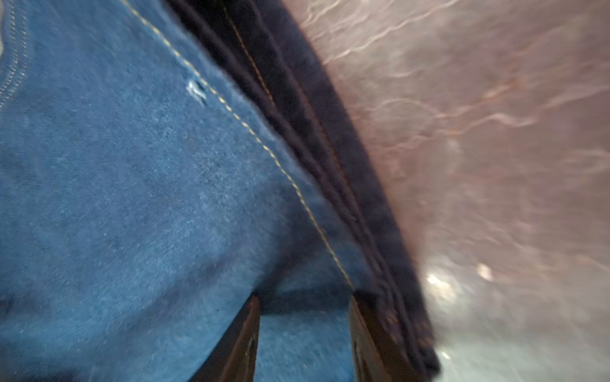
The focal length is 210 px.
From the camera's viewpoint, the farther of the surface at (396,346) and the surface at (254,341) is the surface at (254,341).
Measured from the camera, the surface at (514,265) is 81 mm away.
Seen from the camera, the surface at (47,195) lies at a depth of 113 mm.
